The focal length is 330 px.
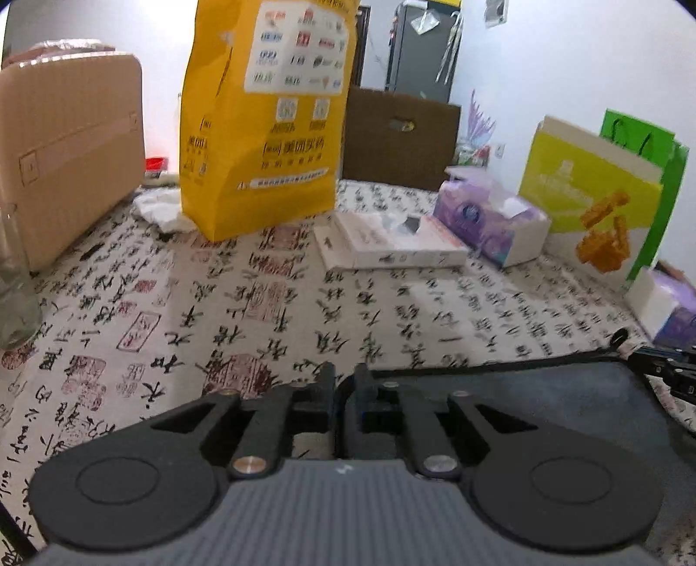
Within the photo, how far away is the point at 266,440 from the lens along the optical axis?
6.7 cm

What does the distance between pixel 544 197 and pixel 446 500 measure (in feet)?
1.521

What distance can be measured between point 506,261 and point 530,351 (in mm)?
137

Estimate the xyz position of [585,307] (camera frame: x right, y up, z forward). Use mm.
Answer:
(289, -20, 315)

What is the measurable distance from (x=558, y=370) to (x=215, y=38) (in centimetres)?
43.5

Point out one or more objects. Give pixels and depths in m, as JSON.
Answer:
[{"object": "towel", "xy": [543, 391], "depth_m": 0.199}, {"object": "tabletop", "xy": [261, 313], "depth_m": 0.250}]

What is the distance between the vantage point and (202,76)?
26.0 centimetres

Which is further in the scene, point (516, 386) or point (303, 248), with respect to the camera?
point (303, 248)

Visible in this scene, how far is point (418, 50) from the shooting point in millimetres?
2233

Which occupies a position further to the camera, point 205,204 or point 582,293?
point 582,293

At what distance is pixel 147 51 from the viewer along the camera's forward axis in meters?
1.712

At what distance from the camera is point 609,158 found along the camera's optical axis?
0.302 meters

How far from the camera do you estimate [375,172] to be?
1.060 m

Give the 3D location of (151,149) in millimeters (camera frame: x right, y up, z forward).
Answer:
(-1686, 1225, 2251)

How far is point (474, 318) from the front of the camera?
0.274 m

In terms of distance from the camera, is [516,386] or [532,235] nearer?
[516,386]

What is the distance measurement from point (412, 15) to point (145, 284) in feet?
10.082

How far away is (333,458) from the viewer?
15.8 centimetres
